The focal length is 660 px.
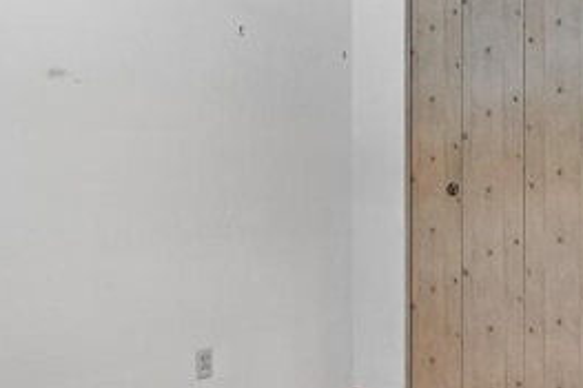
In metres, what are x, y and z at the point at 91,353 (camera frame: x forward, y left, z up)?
(2.44, 0.66, -0.54)

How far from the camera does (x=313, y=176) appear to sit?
318 centimetres

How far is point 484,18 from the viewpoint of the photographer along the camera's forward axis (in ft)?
9.25

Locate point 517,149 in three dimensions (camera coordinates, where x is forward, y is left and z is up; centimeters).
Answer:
(273, -98, 19)

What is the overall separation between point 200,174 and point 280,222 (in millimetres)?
483

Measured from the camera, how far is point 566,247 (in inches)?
102

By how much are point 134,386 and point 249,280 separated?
62 cm

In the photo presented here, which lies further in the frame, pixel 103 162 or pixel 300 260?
pixel 300 260

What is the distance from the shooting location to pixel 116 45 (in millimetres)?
2467

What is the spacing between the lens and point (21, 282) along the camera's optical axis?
227cm

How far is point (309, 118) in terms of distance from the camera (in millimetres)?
3144

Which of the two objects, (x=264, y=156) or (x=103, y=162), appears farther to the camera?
(x=264, y=156)

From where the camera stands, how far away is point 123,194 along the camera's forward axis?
2498 millimetres

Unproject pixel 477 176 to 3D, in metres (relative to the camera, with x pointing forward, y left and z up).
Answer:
(2.89, -0.84, 0.08)

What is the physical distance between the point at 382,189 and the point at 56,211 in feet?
5.00

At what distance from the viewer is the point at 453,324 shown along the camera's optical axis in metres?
3.01

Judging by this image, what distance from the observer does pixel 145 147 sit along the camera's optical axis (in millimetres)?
2554

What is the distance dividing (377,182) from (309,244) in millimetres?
466

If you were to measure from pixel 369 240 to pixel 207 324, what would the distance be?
96 cm

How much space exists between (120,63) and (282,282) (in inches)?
46.5

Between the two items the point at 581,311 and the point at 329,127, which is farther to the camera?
the point at 329,127
